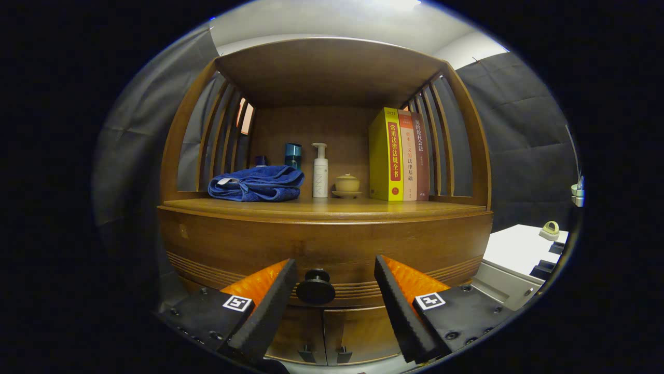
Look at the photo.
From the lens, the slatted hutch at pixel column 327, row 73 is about 39 cm away.
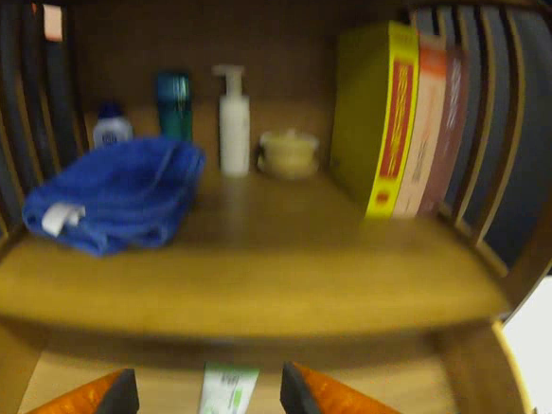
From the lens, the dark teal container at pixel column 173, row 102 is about 42 cm away.
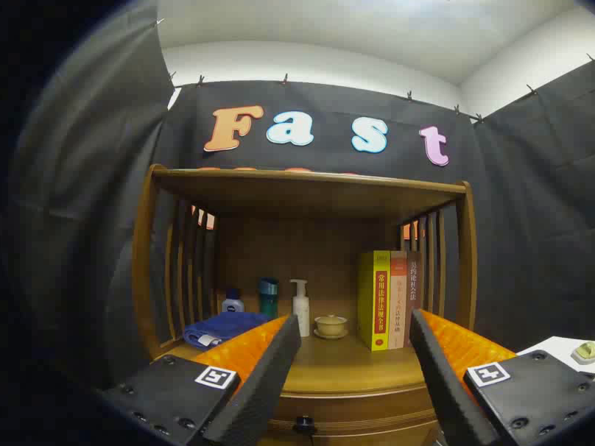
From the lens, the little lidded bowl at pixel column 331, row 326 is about 59 cm away.
